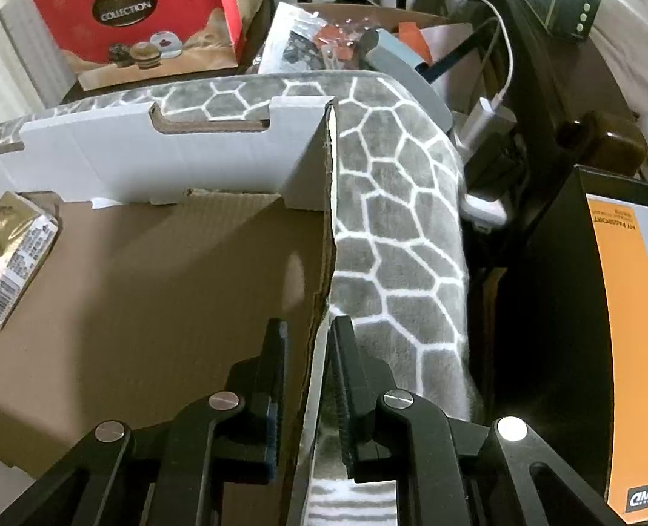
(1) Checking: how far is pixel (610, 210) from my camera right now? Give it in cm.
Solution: 13.4 centimeters
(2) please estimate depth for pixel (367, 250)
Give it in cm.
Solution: 17.5 centimeters
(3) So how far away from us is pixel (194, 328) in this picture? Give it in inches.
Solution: 6.1 inches
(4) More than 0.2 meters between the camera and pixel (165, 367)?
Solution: no
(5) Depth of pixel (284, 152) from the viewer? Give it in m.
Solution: 0.150 meters
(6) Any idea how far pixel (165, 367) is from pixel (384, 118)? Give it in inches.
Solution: 7.3 inches
